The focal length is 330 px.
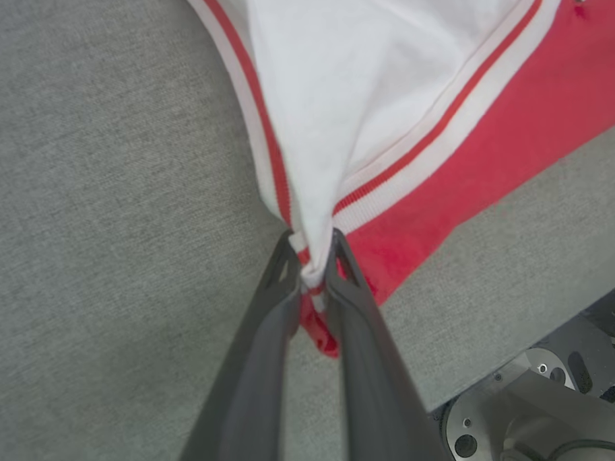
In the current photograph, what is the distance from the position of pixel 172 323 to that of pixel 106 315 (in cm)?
2.5

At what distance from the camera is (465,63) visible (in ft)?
0.447

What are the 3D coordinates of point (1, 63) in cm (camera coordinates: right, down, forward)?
(-11.2, -6.1, 11.0)

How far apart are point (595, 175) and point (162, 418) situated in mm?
239

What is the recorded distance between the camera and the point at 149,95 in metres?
0.120

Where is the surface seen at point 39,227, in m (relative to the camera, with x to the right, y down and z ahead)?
(-0.099, -0.001, 0.116)

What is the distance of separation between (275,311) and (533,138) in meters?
0.147

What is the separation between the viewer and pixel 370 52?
0.119 m

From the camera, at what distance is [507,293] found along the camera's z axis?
16.4 centimetres

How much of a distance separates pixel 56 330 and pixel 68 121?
0.079 m

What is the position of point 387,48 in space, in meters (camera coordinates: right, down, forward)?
(0.030, -0.069, 0.122)

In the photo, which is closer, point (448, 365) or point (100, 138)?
point (100, 138)

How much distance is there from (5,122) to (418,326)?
0.187 m

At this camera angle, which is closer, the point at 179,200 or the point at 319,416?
the point at 179,200

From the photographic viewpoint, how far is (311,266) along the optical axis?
9.0 centimetres

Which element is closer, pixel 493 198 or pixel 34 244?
pixel 34 244

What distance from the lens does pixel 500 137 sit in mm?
144

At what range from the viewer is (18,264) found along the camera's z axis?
0.115 metres

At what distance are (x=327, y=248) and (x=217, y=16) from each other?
0.316 ft

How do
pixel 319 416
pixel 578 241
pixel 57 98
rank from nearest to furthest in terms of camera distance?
1. pixel 57 98
2. pixel 319 416
3. pixel 578 241

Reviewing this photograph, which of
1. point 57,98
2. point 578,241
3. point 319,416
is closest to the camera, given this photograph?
point 57,98

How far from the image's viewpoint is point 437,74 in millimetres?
133

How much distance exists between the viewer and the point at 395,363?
64mm
